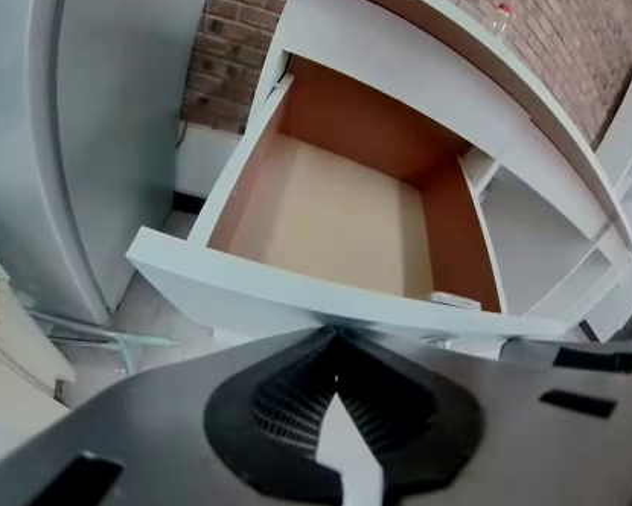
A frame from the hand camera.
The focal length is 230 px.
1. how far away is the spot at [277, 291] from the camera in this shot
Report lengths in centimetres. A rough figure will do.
approx. 11 centimetres
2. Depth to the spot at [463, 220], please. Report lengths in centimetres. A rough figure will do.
approx. 28 centimetres
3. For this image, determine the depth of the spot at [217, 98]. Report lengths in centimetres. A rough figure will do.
approx. 62 centimetres
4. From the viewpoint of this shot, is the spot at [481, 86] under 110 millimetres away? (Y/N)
N
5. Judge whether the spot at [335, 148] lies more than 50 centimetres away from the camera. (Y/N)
N
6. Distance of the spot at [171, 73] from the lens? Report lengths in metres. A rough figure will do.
approx. 0.43 metres
